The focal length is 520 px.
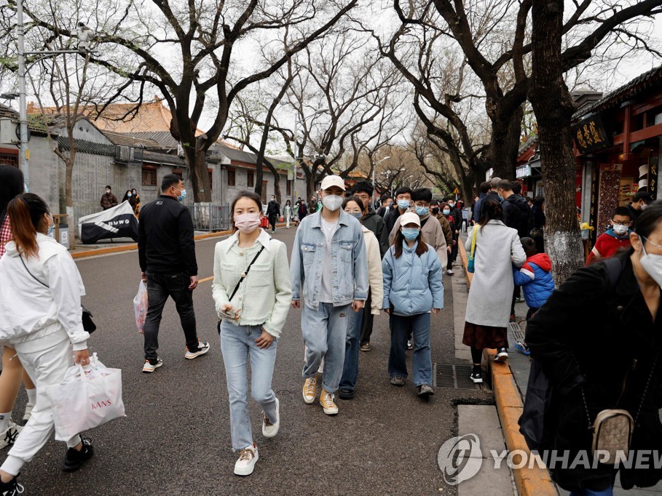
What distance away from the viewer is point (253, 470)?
10.9 feet

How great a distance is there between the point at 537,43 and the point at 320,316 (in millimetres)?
4102

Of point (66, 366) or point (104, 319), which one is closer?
point (66, 366)

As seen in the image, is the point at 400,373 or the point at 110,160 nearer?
the point at 400,373

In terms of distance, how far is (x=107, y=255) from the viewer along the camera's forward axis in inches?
574

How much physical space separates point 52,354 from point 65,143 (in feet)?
65.4

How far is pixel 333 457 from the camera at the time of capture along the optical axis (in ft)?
11.6

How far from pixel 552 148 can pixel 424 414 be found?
348cm

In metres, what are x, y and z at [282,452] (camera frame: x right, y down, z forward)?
(-0.33, 1.40, 3.59)

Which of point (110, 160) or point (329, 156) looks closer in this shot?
point (110, 160)

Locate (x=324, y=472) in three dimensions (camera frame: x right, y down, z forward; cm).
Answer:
(-4, 144, 335)

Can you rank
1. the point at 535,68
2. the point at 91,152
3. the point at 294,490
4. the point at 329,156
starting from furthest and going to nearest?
1. the point at 329,156
2. the point at 91,152
3. the point at 535,68
4. the point at 294,490

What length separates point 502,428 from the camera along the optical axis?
160 inches

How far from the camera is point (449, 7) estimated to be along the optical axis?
1146cm

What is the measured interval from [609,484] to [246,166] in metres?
35.9

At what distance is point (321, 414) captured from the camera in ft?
14.0

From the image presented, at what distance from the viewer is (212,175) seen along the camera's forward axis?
3307 cm

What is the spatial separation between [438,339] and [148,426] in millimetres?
3816

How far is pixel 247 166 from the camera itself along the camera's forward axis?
121ft

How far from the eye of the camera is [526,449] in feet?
11.3

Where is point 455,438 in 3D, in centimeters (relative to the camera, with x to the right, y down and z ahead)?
(92, 141, 388)

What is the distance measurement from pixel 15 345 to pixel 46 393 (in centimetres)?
36

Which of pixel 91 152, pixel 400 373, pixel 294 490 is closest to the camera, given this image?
pixel 294 490
